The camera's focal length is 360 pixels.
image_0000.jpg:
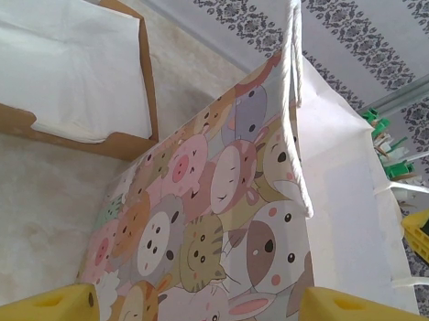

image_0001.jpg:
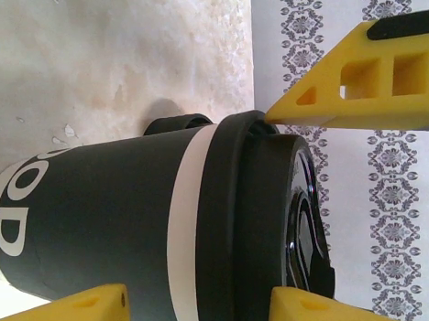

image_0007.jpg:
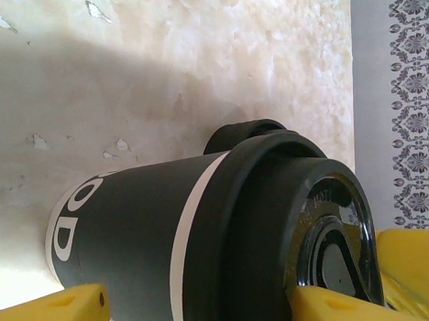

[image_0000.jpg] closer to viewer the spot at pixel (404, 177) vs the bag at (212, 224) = The bag at (212, 224).
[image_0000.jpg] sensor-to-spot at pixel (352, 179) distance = 298 mm.
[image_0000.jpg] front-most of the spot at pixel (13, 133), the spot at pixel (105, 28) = The spot at pixel (13, 133).
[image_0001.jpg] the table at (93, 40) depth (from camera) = 215 mm.
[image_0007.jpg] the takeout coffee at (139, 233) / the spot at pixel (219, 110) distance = 180 mm.
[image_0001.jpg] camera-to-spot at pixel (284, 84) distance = 647 mm.
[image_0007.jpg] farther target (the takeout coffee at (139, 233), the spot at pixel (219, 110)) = The spot at pixel (219, 110).
